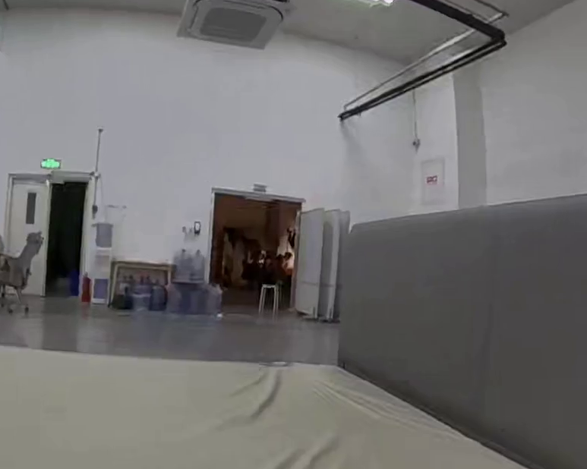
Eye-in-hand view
Of pixel [444, 187] and pixel [55, 316], which has the smaller depth?
[A] pixel [444, 187] [B] pixel [55, 316]
-> [B]
Pixel [413, 209] or pixel [89, 225], farther from camera?
[A] pixel [413, 209] [B] pixel [89, 225]
-> [A]
What distance is there between pixel [269, 315] and pixel [444, 187]?
[A] 1.94 m [B] 4.10 m [C] 0.91 m [D] 0.43 m
-> [B]
In the actual world, pixel [34, 128] is how far from pixel [347, 168]?
[A] 5.72 m [B] 3.33 m
-> [A]
Guess how far pixel [347, 168] is from the lens.
[A] 17.49 m [B] 8.35 m [C] 76.79 m [D] 36.65 m
-> [B]
